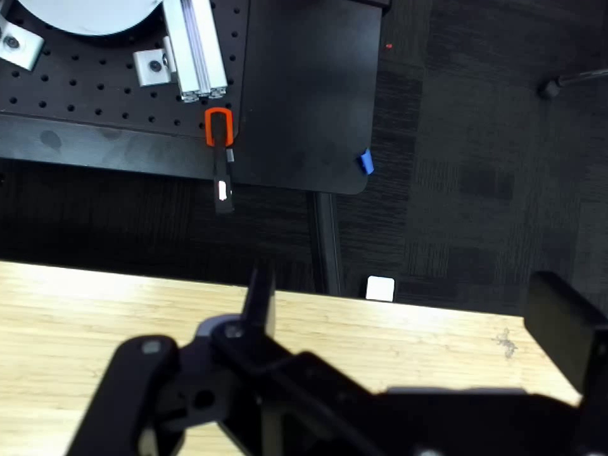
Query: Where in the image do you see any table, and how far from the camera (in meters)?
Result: (38, 341), 0.48 m
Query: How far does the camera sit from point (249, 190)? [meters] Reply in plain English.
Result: Close to 1.24 m.
